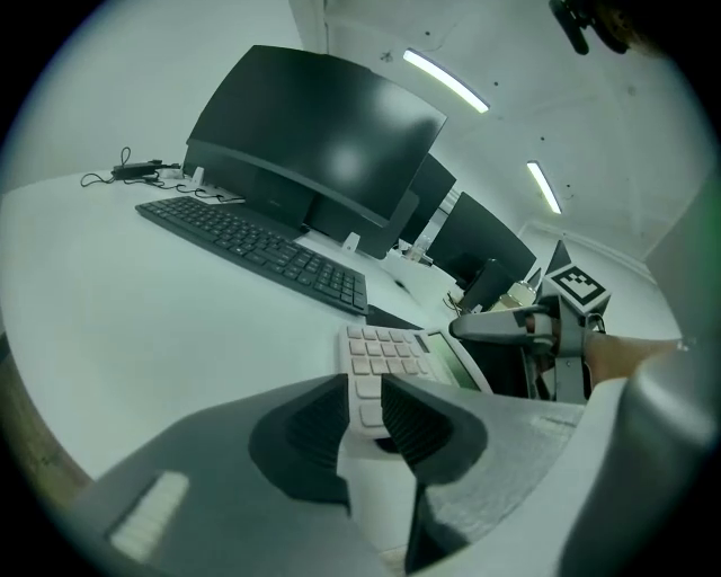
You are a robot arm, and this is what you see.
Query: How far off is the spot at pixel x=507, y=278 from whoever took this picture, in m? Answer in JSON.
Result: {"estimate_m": 0.591}
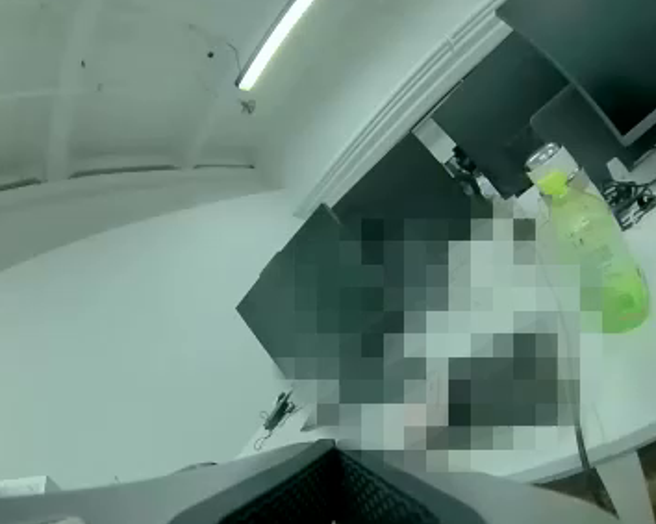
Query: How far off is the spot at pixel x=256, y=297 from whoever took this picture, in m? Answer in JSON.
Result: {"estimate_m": 0.893}
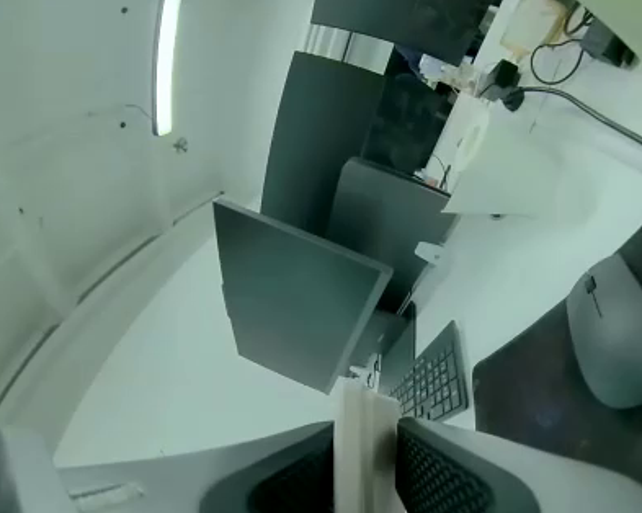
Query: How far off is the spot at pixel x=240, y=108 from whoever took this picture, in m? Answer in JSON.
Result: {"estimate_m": 2.919}
